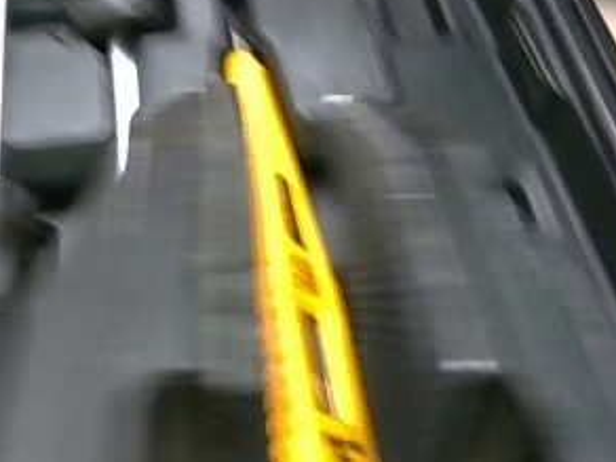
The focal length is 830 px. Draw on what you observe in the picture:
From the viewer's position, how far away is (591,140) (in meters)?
0.159

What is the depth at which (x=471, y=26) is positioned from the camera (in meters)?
0.185

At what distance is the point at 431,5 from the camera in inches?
7.58

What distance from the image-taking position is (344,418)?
2.85 inches

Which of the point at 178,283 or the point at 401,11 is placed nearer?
the point at 178,283

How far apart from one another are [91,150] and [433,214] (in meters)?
0.096

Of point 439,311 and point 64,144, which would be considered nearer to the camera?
point 439,311

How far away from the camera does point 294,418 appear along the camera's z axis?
0.070 meters

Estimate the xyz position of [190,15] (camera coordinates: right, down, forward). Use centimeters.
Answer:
(-2.4, -4.5, 17.0)

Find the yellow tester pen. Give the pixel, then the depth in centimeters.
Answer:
(309, 363), 7.3 centimeters

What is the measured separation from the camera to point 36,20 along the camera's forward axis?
17.3 cm

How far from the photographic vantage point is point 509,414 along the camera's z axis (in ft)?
0.208

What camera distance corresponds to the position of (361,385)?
7.4 cm

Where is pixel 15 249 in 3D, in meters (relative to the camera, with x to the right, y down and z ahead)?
(-0.050, 0.003, 0.139)

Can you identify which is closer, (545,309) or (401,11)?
(545,309)

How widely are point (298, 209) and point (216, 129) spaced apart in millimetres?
12

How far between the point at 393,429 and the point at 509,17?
129 millimetres
